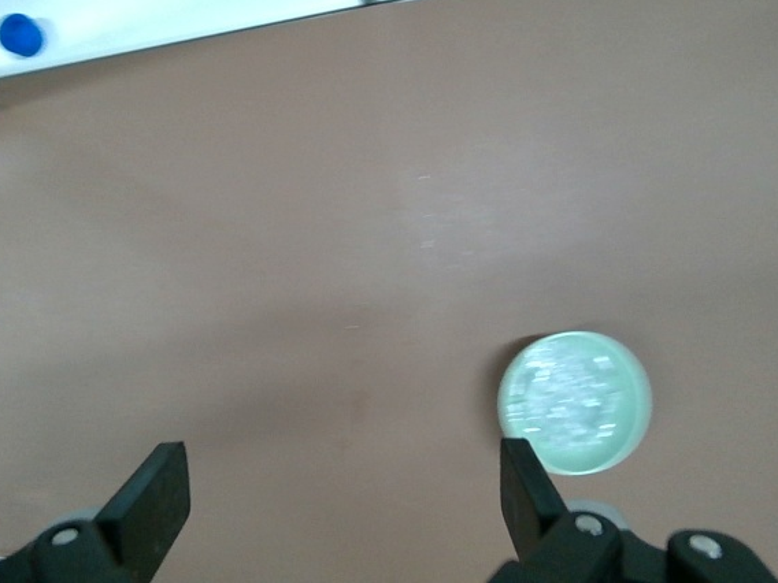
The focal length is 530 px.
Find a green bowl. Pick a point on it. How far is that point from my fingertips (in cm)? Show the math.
Where the fingertips would meet: at (344, 449), depth ≈ 16.4 cm
Green bowl: at (575, 390), depth ≈ 52.4 cm
Forward = object depth − fingertip depth = 52.4 − 16.4 = 36.0 cm
Right of the fingertips ≈ 20.5 cm
Down from the fingertips ≈ 7.3 cm
Distance = √(forward² + right² + down²) = √(36.0² + 20.5² + 7.3²) = 42.1 cm
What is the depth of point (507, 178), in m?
0.553
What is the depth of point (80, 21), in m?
0.560
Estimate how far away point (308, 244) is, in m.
0.554
